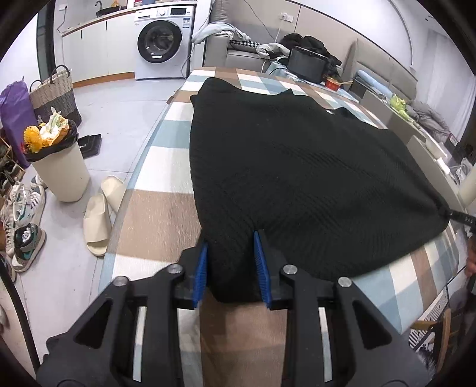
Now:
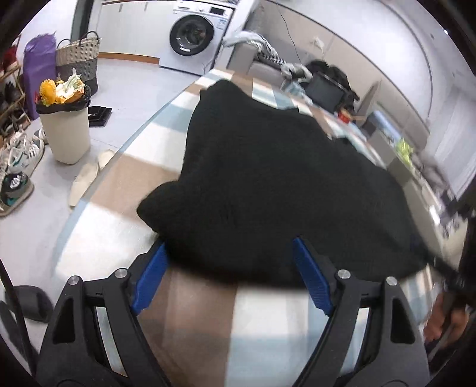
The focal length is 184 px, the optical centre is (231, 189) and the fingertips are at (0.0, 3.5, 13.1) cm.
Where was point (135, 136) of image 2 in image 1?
[139, 165]
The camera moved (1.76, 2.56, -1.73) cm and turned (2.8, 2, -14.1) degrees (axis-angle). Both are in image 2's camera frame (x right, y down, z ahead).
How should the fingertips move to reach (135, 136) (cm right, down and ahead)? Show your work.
In image 1: (139, 165)
Lens distortion: too large to triangulate
Depth ≈ 19.6 cm
Right of the camera ≈ -11.8 cm
Down from the camera ≈ -6.5 cm
From the fingertips = (right, down, depth) - fingertips = (-11.8, -6.5, 19.6) - (0.0, 3.5, 13.1) = (-11.8, -10.0, 6.5) cm
Would the fingertips close on that exact spot? no
